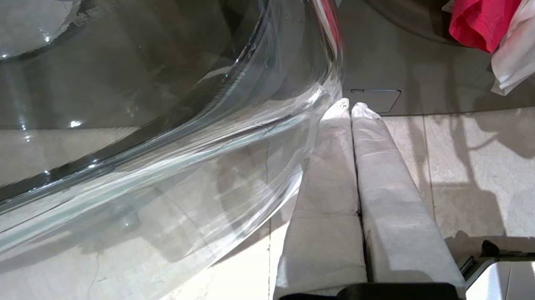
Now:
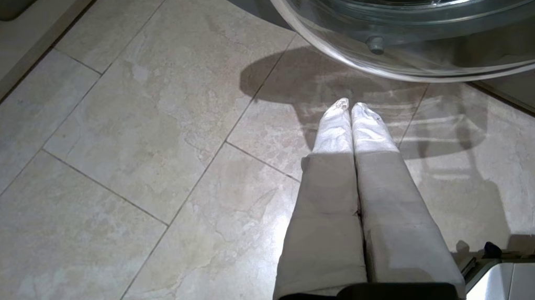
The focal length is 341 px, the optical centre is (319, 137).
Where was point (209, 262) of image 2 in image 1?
out of view
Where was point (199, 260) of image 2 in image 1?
out of view
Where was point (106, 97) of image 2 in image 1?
out of view
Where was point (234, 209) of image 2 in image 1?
out of view
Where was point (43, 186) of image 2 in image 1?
out of view
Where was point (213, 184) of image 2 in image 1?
out of view
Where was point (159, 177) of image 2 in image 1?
out of view
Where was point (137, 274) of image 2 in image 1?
out of view
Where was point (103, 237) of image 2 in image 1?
out of view
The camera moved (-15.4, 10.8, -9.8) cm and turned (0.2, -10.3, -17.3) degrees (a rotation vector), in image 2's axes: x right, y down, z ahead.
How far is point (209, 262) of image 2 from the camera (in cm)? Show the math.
Match in image 1: out of view, so can't triangulate
Estimated depth: about 67.2 cm
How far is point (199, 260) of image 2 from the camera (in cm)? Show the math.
Match in image 1: out of view, so can't triangulate
Estimated depth: about 67.2 cm
